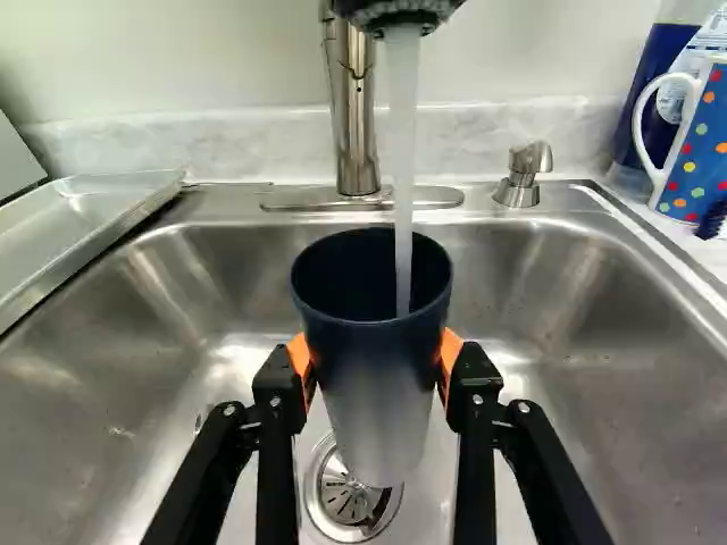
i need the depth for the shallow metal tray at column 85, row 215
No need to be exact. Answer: 16 inches.
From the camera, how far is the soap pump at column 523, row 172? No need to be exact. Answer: 12 inches.
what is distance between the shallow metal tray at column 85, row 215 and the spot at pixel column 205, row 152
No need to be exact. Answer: 8 inches.
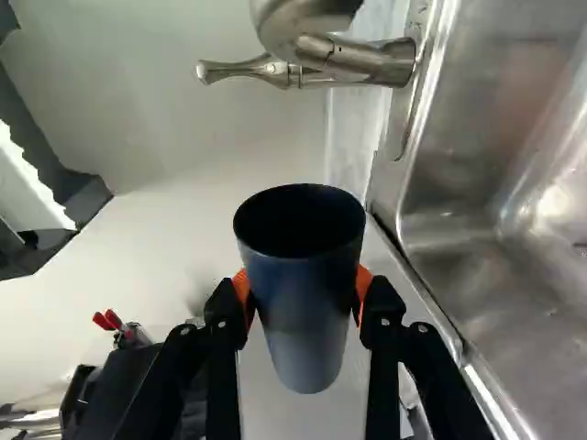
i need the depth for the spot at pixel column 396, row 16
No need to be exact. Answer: 12 inches.
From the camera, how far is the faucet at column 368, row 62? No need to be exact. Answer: 10 inches.
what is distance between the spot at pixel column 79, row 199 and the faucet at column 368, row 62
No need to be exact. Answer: 19 inches.
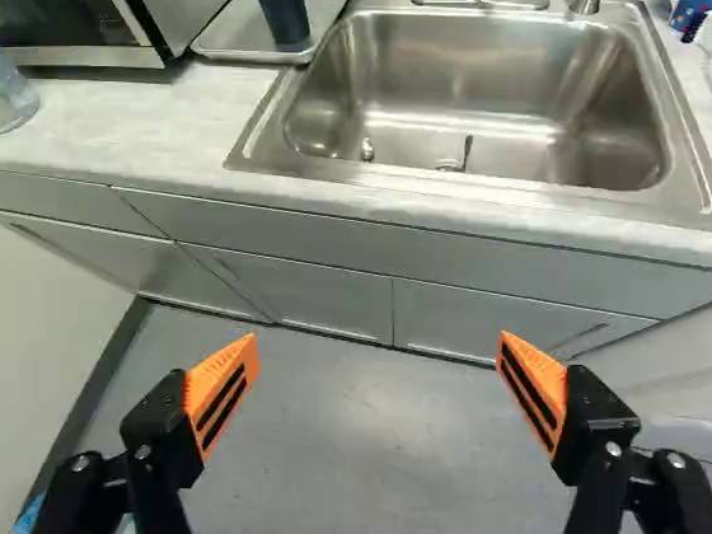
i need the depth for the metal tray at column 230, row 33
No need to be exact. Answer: 23 inches.
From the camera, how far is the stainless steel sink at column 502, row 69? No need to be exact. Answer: 25 inches.
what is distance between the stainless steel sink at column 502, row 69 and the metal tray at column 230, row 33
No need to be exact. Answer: 21 inches.
